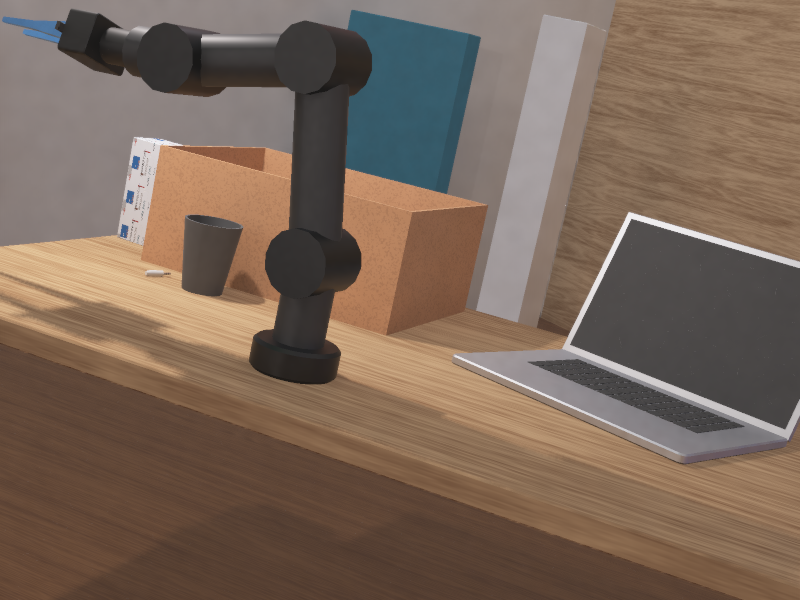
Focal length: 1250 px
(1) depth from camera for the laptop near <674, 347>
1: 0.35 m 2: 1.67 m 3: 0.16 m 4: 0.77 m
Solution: 2
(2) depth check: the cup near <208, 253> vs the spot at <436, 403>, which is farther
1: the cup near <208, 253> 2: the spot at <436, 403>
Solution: 1
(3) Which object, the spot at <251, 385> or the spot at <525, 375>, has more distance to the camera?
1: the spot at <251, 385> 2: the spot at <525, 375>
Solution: 2
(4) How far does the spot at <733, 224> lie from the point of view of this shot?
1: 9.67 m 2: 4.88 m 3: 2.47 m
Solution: 2
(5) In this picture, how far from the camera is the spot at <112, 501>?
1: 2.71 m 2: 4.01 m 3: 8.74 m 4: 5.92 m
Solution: 1
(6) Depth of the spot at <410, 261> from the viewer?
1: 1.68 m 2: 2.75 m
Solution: 1
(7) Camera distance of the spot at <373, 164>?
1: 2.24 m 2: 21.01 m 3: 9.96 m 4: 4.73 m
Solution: 4
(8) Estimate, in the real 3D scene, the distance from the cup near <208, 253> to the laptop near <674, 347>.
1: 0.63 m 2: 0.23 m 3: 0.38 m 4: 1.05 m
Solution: 1
